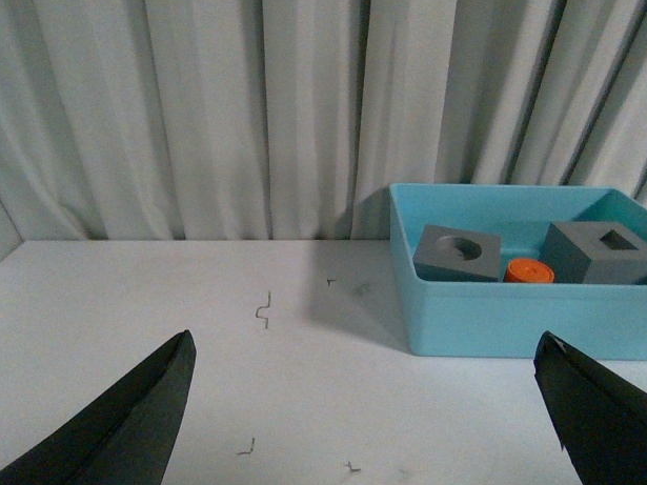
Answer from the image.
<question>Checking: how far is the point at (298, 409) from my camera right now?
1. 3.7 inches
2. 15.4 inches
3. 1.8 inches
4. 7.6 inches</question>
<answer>2.</answer>
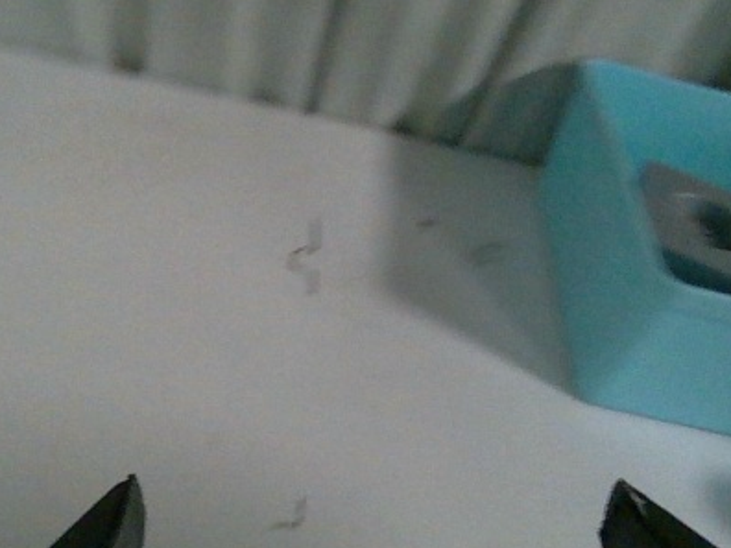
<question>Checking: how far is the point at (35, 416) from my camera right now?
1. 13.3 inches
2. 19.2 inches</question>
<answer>1.</answer>
